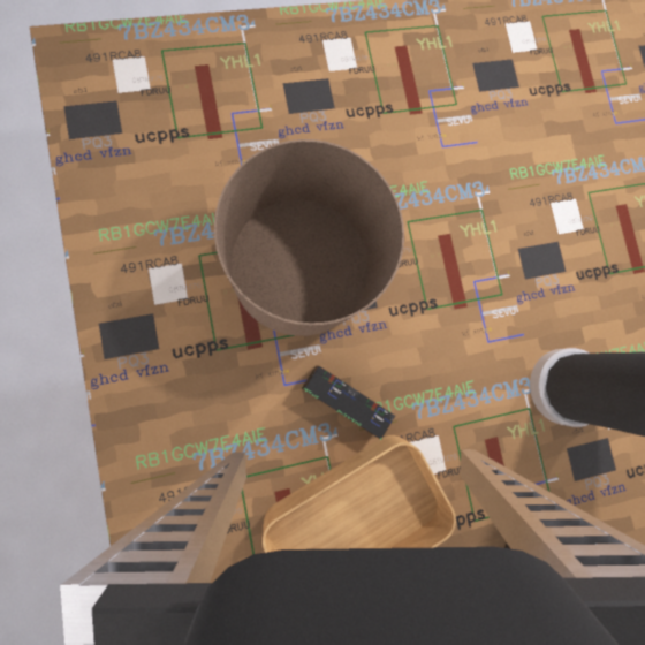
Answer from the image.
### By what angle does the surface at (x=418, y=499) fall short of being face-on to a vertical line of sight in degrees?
about 0°

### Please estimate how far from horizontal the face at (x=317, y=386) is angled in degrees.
about 0°

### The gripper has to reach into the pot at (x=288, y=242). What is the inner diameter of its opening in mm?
about 154 mm

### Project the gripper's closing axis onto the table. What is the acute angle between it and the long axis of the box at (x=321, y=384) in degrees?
about 33°

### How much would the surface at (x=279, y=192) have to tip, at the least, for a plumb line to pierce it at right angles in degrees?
about 90°

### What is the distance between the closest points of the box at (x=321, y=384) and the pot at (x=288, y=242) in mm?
about 34 mm

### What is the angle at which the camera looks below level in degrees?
about 81°

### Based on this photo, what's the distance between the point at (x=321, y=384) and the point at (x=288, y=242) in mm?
about 163 mm

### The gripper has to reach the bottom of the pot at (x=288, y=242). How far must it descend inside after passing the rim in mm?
about 123 mm

